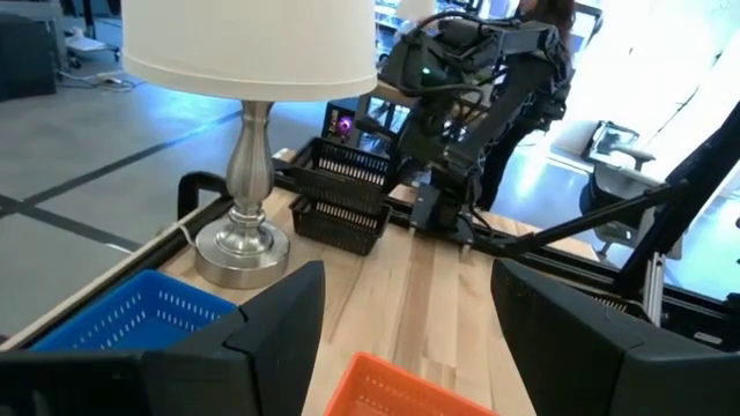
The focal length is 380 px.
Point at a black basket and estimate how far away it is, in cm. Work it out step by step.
Position in the image: (345, 229)
Endpoints: (294, 221), (383, 231)
Span in pixels = √((383 − 294)² + (231 − 221)²) = 90 px
Actual span ≈ 15.1 cm
Depth = focal length × actual span / span in pixels = 380 × 15.1 / 90 = 63.8 cm
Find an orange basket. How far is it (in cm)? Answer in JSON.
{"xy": [382, 391], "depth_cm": 37.2}
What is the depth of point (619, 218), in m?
0.653
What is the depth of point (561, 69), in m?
0.636
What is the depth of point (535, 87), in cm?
62.2
